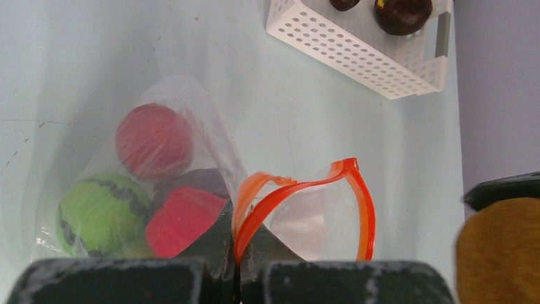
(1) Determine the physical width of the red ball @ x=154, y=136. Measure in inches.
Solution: around 3.2 inches
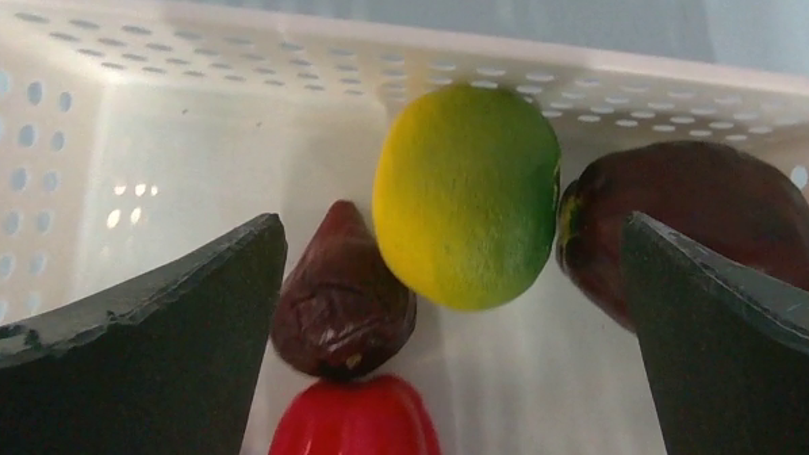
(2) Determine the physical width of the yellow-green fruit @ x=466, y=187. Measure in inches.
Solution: around 2.3 inches
